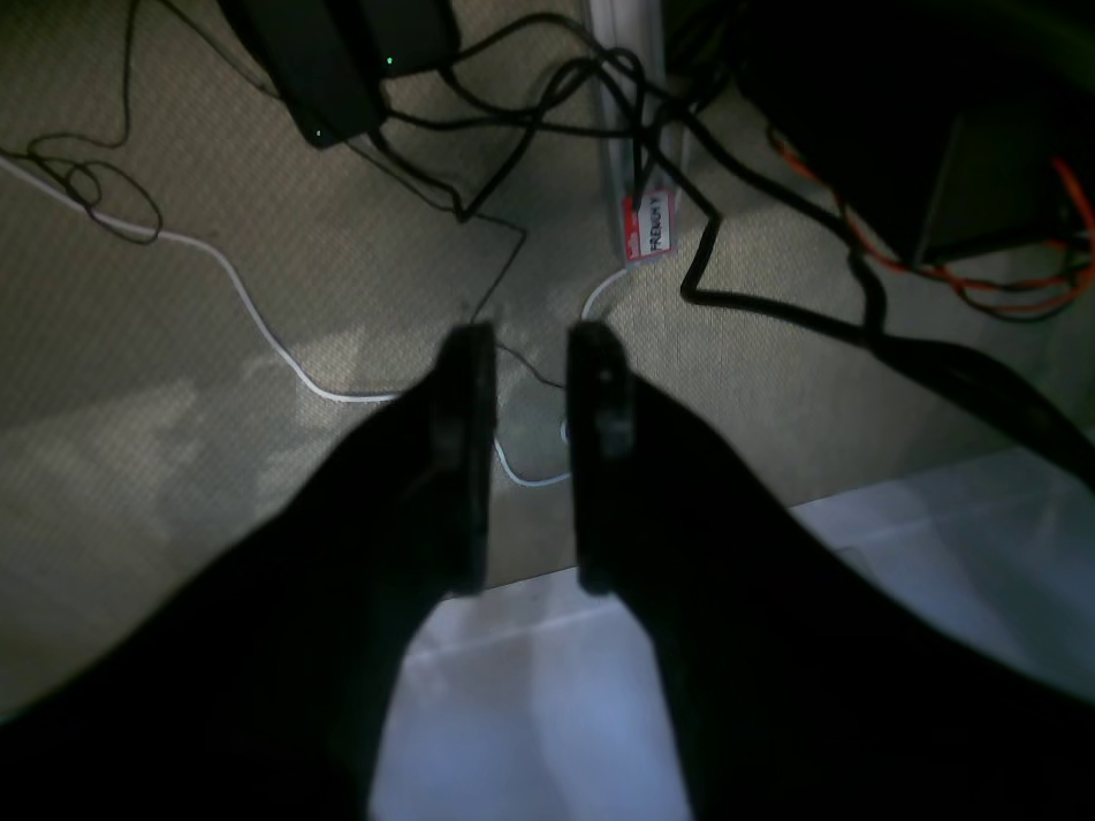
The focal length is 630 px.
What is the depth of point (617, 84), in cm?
40.6
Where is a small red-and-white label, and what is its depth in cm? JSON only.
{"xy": [646, 226], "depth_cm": 48.0}
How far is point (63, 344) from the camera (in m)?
0.480
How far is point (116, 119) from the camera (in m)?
0.382
